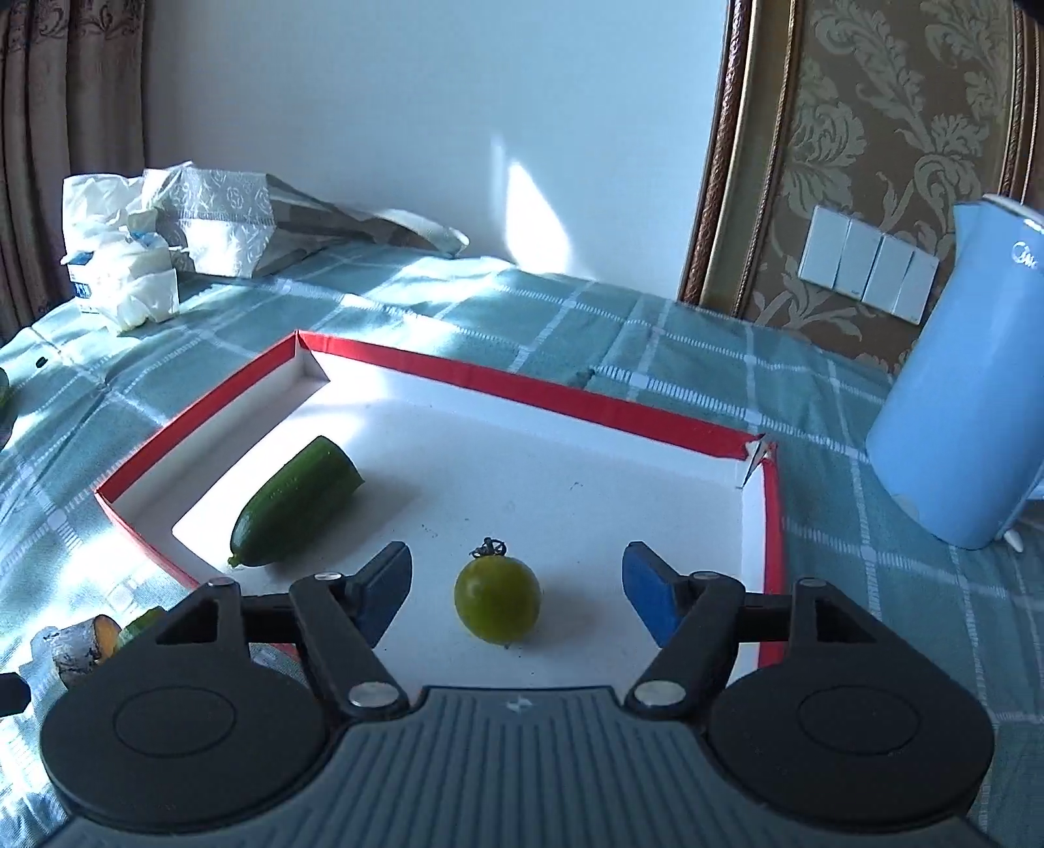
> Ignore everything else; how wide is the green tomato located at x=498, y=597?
1.4 inches
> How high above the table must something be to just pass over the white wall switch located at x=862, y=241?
5.4 inches
